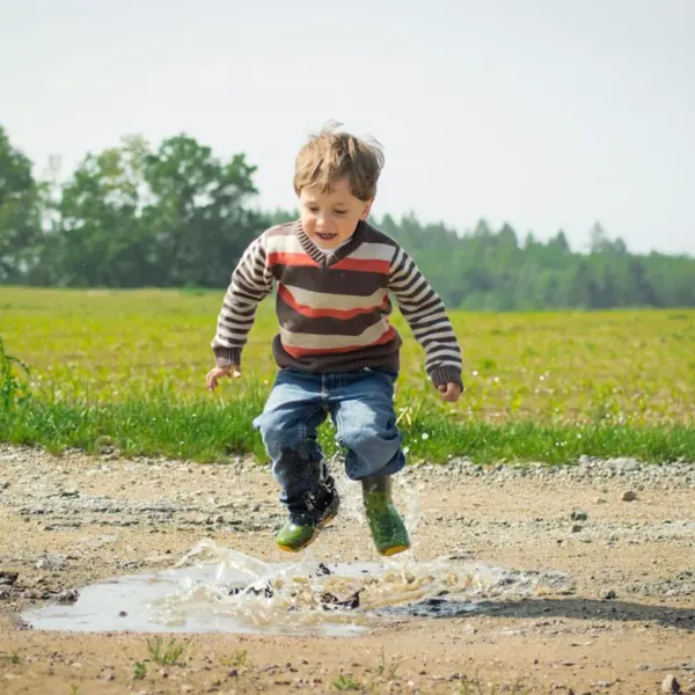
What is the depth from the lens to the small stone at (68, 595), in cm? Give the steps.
Opposite edges: (55, 598), (78, 595)
Physical span parallel to the image plane: about 8.3 cm
Span in pixels = sqrt((78 - 55)^2 + (598 - 595)^2) = 23 px
Focal length: about 2650 px
Depth = focal length * physical span / span in pixels = 2650 * 8.3 / 23 = 956.3 cm
